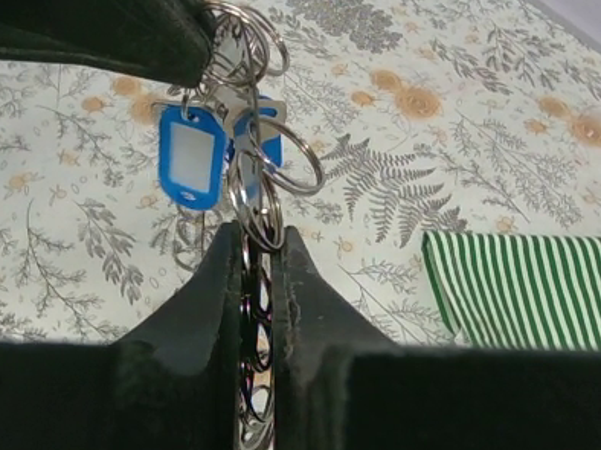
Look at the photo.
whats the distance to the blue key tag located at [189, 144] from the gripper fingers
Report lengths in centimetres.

about 4 cm

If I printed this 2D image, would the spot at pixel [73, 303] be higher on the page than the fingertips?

no

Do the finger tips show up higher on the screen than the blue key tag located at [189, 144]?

no

